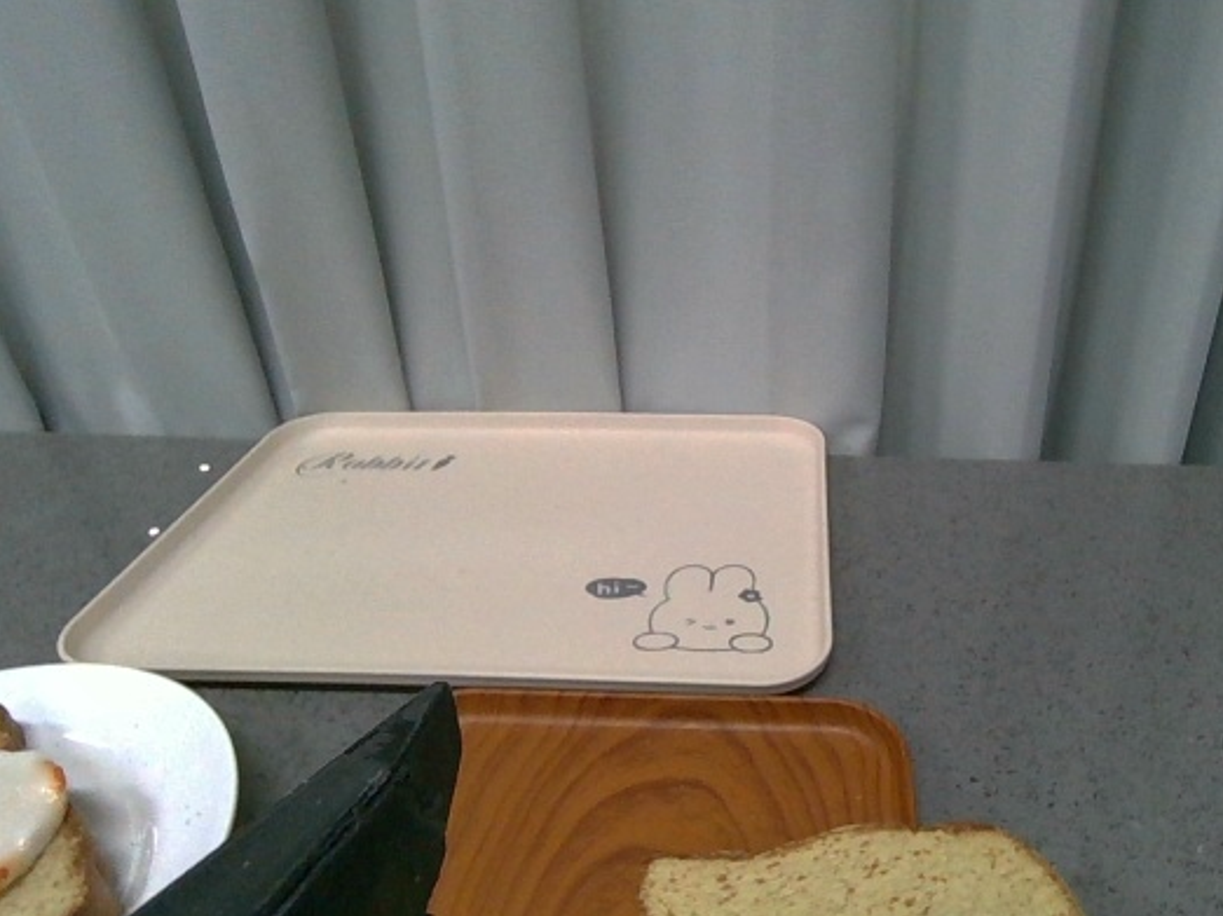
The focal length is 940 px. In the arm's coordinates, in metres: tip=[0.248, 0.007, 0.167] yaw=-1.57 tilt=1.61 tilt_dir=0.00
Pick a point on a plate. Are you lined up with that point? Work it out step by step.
Plate: at (141, 748)
Spot straight below the gripper: below the picture
Gap right in the picture ~ -0.264 m
Gap up in the picture ~ 0.211 m
Picture right, in the arm's axes = (cos(yaw), sin(yaw)) = (cos(-1.57), sin(-1.57)) = (0.001, -1.000)
Picture up, in the arm's axes = (-sin(yaw), cos(yaw)) = (1.000, 0.001)
Move = gap right * picture right + gap up * picture up = -0.264 * (0.001, -1.000) + 0.211 * (1.000, 0.001) = (0.211, 0.264) m
Goal = tip + move = (0.248, 0.007) + (0.211, 0.264) = (0.459, 0.271) m
Length of the move = sqrt(0.211**2 + 0.264**2) = 0.338 m
Lined up (within 0.02 m)? 0.338 >= 0.02, so no
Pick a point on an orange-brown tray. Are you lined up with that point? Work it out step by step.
Orange-brown tray: at (584, 788)
Spot straight below the gripper: below the picture
Gap right in the picture ~ -0.083 m
Gap up in the picture ~ 0.209 m
Picture right, in the arm's axes = (cos(yaw), sin(yaw)) = (cos(-1.57), sin(-1.57)) = (0.001, -1.000)
Picture up, in the arm's axes = (-sin(yaw), cos(yaw)) = (1.000, 0.001)
Move = gap right * picture right + gap up * picture up = -0.083 * (0.001, -1.000) + 0.209 * (1.000, 0.001) = (0.209, 0.083) m
Goal = tip + move = (0.248, 0.007) + (0.209, 0.083) = (0.457, 0.090) m
Length of the move = sqrt(0.209**2 + 0.083**2) = 0.225 m
Lined up (within 0.02 m)? 0.225 >= 0.02, so no
